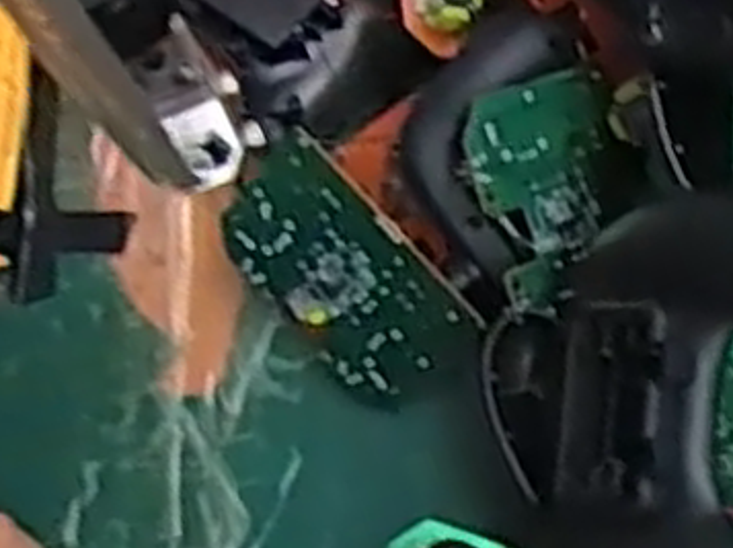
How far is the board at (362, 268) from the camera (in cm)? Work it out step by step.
Edges: (247, 172), (442, 379)
True size ≈ 9.8 cm
Size in pixels = sqrt((442 - 247)^2 + (379 - 172)^2) = 284 px
Focal length ≈ 1480 px
Depth = focal length * true size / size in pixels = 1480 * 9.8 / 284 = 51.1 cm
